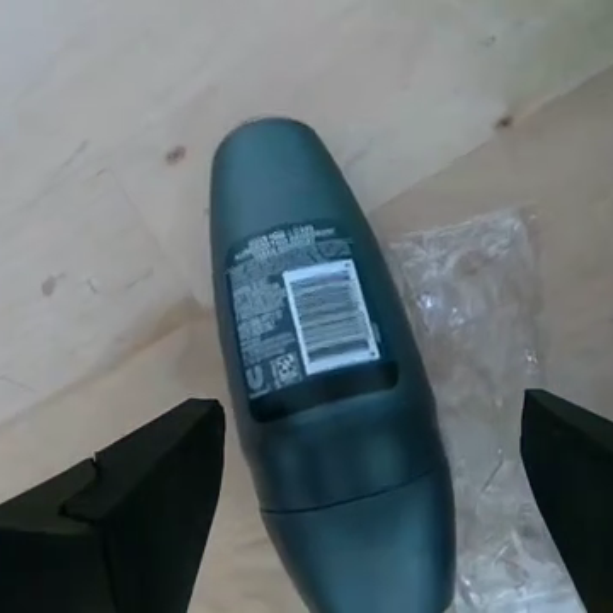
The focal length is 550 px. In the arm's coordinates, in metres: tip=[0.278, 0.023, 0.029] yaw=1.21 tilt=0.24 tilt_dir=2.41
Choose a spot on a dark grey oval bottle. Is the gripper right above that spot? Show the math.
Dark grey oval bottle: at (312, 348)
Going straight down, the gripper lands at: (370, 407)
Error right in the image: about -0.012 m
Error up in the image: about 0.012 m
Image right, in the arm's axes = (cos(yaw), sin(yaw)) = (cos(1.21), sin(1.21)) = (0.353, 0.936)
Image up, in the arm's axes = (-sin(yaw), cos(yaw)) = (-0.936, 0.353)
Move = error right * image right + error up * image up = -0.012 * (0.353, 0.936) + 0.012 * (-0.936, 0.353) = (-0.015, -0.007) m
Goal = tip + move = (0.278, 0.023) + (-0.015, -0.007) = (0.263, 0.016) m
Length of the move = sqrt((-0.015)^2 + (-0.007)^2) = 0.017 m
Lined up (within 0.02 m)? 0.017 < 0.02, so yes
